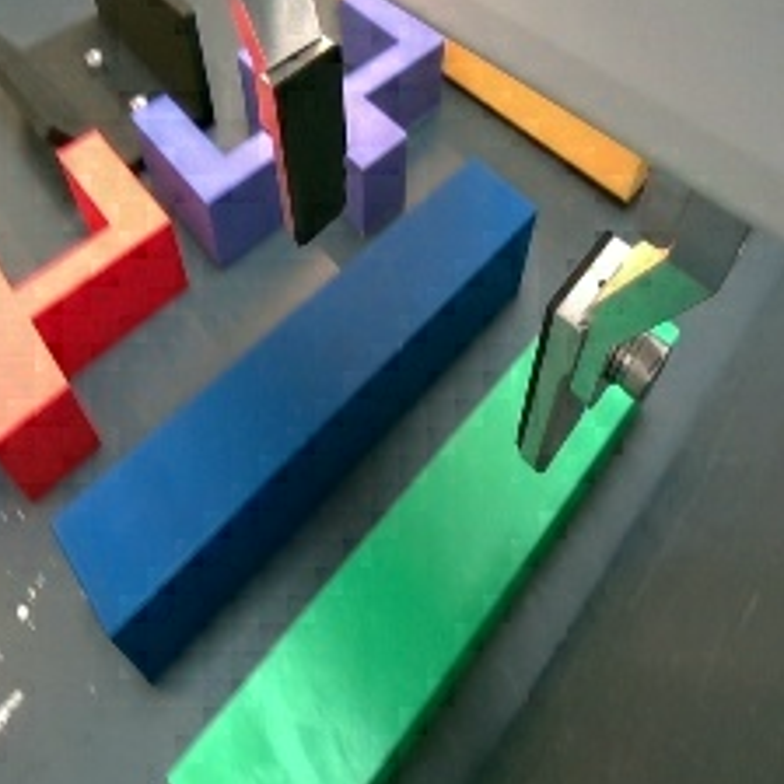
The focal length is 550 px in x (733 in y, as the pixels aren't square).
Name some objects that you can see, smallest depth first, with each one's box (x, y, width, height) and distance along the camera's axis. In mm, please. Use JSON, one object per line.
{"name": "blue rectangular block", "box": [52, 164, 484, 515], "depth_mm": 164}
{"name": "purple block", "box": [133, 94, 151, 172], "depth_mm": 246}
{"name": "purple block", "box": [346, 94, 60, 144], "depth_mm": 255}
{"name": "purple block", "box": [238, 49, 24, 81], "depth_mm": 296}

